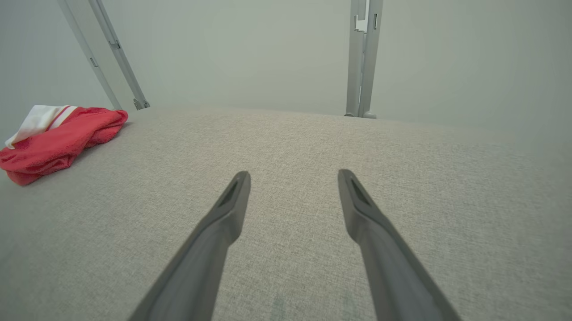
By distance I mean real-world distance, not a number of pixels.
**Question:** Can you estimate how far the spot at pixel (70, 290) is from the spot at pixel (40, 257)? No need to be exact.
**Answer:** ~8 centimeters

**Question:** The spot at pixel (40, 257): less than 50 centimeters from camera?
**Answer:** Yes

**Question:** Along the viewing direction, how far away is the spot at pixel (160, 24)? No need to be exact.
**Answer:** ~79 centimeters

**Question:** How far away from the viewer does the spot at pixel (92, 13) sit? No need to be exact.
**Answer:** ~83 centimeters

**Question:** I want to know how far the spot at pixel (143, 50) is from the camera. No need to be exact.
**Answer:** ~89 centimeters

